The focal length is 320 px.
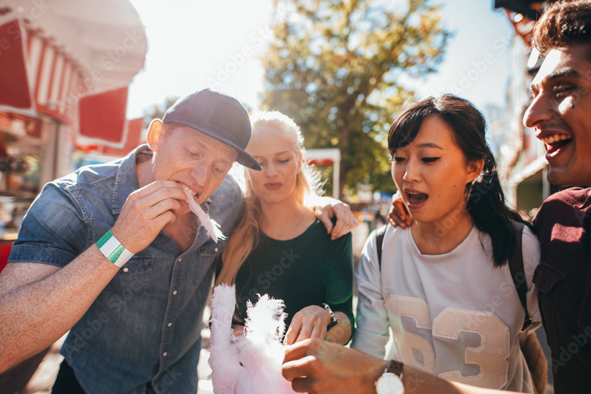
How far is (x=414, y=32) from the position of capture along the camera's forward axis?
41.5 feet

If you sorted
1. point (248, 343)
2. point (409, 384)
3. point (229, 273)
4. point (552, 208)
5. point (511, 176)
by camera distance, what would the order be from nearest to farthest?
point (409, 384), point (248, 343), point (552, 208), point (229, 273), point (511, 176)

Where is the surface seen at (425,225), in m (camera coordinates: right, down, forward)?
(0.74, 0.16, 1.84)

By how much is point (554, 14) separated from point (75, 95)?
7.38 metres

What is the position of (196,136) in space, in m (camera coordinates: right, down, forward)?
(-0.50, -0.31, 1.61)

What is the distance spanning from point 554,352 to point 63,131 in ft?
24.5

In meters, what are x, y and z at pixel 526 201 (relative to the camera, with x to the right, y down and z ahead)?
(12.13, 0.24, 17.05)

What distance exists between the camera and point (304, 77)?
13.5m

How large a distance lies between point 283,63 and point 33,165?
1000cm

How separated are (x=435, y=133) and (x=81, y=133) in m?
6.43

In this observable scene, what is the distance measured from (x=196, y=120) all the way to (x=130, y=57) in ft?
16.3

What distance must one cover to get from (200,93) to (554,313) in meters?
1.88

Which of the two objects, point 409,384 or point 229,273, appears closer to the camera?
point 409,384

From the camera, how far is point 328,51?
12.8 metres

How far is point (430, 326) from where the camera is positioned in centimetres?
168

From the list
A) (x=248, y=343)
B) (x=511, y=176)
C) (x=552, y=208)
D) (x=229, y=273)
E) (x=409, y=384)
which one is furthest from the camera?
(x=511, y=176)

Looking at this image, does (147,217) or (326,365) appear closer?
(326,365)

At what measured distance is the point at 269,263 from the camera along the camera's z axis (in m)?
2.01

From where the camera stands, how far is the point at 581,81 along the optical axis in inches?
44.7

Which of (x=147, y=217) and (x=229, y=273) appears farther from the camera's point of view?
(x=229, y=273)

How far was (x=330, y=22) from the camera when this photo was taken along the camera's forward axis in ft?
42.8

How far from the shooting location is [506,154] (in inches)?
838

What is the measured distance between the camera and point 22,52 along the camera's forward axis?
398 centimetres
